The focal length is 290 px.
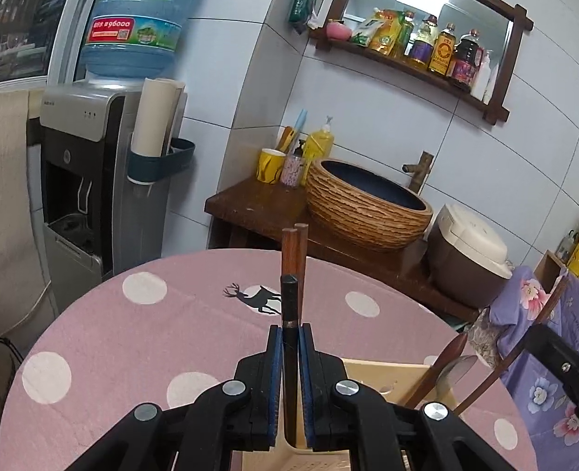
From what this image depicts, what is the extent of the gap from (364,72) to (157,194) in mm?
819

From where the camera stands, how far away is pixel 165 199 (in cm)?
81.9

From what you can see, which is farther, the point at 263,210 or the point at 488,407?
the point at 263,210

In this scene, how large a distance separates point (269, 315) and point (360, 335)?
6.01 inches

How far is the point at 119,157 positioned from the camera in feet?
1.790

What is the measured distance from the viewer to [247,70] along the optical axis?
0.631 m

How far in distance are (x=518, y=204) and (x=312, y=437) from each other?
1.259m

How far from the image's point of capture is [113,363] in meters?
0.259

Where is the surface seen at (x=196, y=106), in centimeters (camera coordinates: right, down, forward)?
(-25.3, -35.8, 69.8)

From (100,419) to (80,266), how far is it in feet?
1.957

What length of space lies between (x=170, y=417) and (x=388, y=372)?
6.99 inches

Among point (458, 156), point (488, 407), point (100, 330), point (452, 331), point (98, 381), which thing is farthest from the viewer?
point (458, 156)

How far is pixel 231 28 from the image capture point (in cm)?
59.0

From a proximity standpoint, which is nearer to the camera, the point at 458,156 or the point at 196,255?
the point at 196,255

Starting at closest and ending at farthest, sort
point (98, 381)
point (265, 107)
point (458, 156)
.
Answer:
1. point (98, 381)
2. point (265, 107)
3. point (458, 156)

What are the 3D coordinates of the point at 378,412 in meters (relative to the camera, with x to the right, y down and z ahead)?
(0.023, 0.045, 0.061)

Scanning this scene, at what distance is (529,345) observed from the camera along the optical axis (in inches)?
4.62

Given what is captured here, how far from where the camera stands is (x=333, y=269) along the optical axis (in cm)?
59.2

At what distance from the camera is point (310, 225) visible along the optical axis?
752 millimetres

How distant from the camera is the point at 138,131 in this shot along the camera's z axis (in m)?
0.520

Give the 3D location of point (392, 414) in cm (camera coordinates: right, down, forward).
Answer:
(2.8, 4.7, 6.1)

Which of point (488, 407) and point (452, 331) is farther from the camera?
point (452, 331)

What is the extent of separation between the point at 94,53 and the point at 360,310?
0.809 meters
